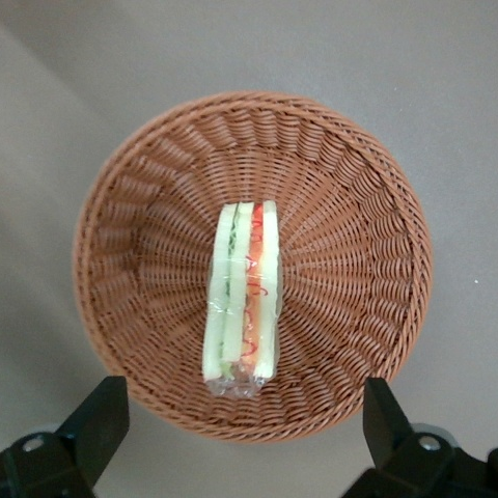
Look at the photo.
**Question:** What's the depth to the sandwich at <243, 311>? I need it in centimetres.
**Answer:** 28.0 centimetres.

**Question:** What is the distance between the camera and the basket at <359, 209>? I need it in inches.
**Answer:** 14.3 inches.

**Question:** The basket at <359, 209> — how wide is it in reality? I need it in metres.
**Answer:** 0.291 metres.

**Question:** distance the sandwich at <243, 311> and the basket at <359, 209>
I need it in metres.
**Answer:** 0.151 metres.

